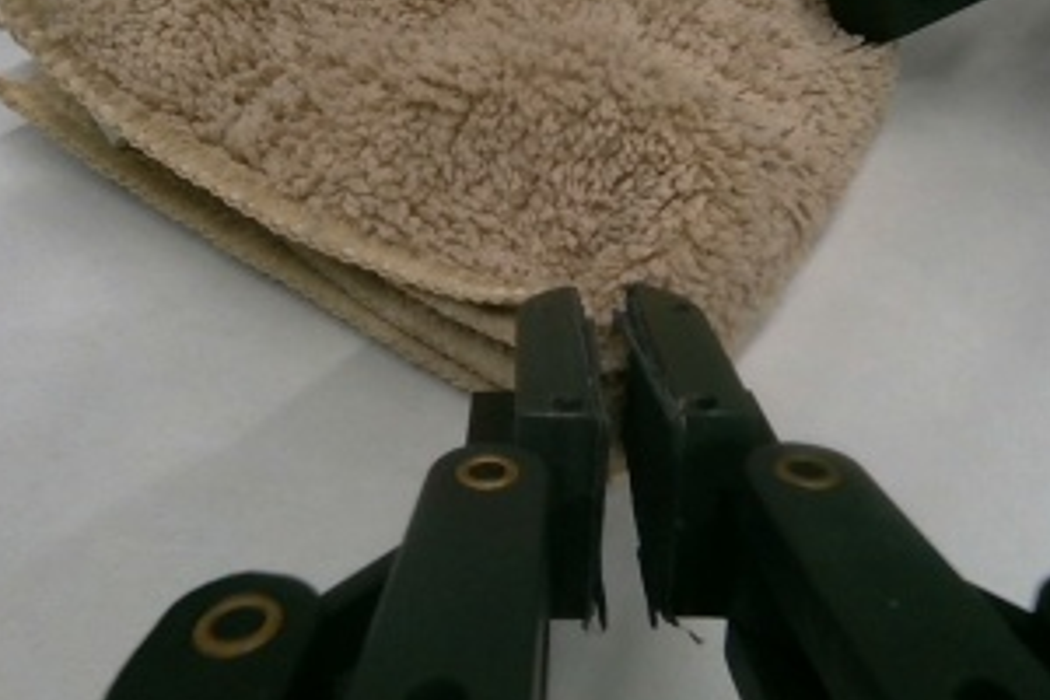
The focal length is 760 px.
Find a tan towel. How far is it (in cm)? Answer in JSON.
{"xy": [470, 96], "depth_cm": 11.7}
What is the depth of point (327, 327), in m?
0.12
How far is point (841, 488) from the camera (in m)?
0.06
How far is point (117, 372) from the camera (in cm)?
11.1
